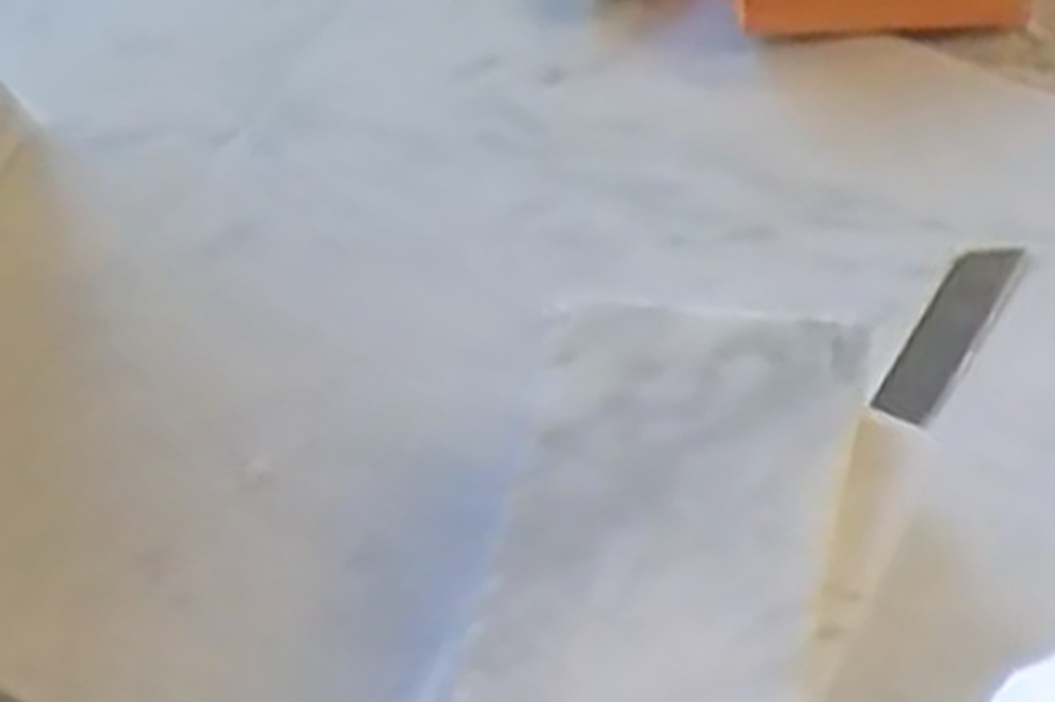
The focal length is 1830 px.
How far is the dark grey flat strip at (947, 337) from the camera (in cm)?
51.0
